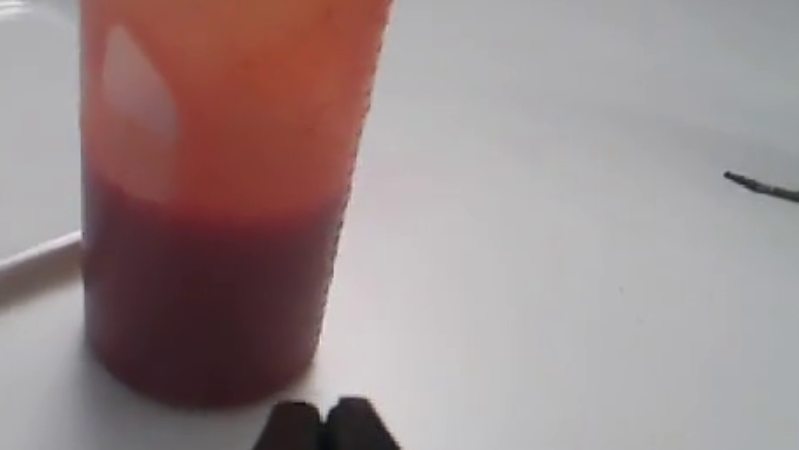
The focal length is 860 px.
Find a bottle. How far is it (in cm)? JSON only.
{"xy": [218, 130], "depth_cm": 17.8}
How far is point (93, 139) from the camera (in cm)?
19.5
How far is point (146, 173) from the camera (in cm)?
18.8
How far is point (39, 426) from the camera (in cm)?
22.4
